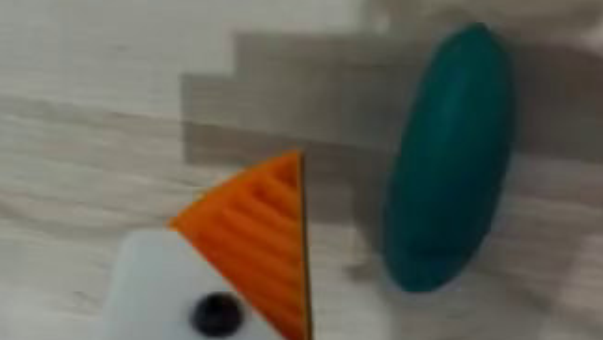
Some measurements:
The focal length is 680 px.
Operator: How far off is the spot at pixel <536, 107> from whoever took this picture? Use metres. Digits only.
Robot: 0.212
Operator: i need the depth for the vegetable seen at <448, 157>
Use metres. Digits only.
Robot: 0.189
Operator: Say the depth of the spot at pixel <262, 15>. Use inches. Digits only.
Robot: 7.8
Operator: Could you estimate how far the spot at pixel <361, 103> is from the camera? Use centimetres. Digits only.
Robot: 21.3
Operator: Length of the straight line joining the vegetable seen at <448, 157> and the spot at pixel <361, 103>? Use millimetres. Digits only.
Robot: 37
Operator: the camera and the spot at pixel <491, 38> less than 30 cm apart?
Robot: Yes
